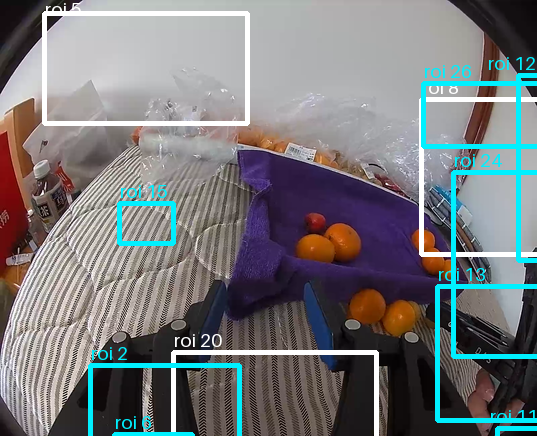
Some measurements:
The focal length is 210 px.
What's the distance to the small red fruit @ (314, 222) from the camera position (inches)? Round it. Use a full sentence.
The z-distance from the camera to the small red fruit @ (314, 222) is 9 inches.
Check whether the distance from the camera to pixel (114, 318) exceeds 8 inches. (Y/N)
N.
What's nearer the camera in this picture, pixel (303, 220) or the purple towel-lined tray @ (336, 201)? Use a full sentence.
Weighing pixel (303, 220) against the purple towel-lined tray @ (336, 201) for camera distance, the nearer is pixel (303, 220).
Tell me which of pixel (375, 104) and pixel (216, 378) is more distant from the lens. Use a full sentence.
Of pixel (375, 104) and pixel (216, 378), the one farther from the camera is pixel (375, 104).
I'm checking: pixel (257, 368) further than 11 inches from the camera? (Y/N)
N.
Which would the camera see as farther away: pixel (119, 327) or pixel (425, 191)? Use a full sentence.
As for pixel (119, 327) and pixel (425, 191), the farther away is pixel (425, 191).
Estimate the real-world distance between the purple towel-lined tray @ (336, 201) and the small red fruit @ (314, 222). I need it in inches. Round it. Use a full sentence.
Measured point to point, the purple towel-lined tray @ (336, 201) and the small red fruit @ (314, 222) are 4 inches apart.
